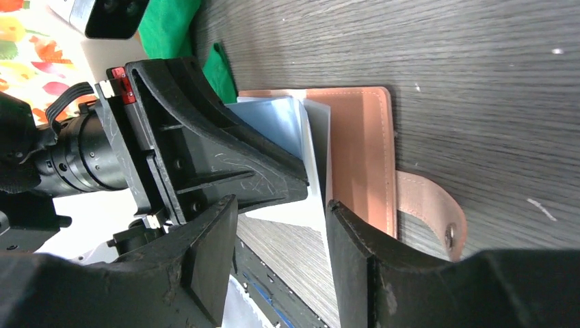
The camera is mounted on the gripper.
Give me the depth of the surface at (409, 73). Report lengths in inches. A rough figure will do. 5 in
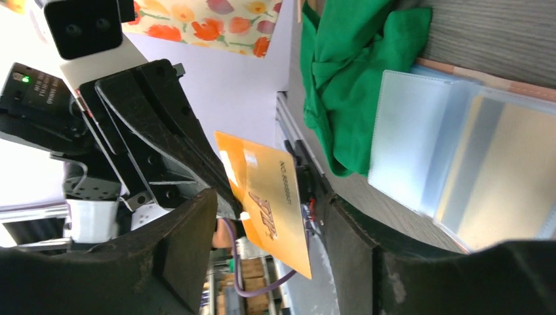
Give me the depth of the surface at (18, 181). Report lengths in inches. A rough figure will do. 28 in
